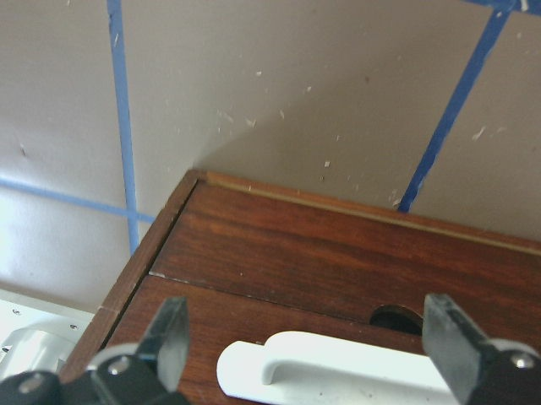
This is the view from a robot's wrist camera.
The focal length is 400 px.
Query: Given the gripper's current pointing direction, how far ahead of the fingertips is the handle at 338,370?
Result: It's 1.4 cm.
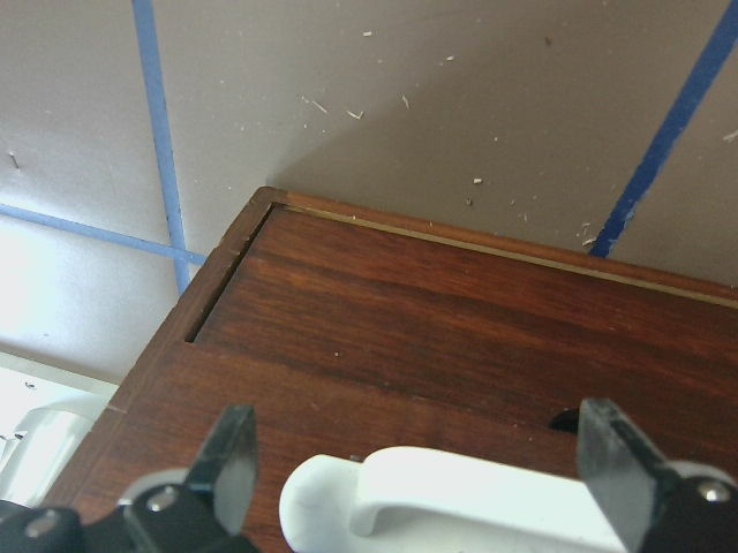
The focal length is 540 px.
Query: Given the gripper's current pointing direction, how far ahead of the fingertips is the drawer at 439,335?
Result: It's 7.4 cm.
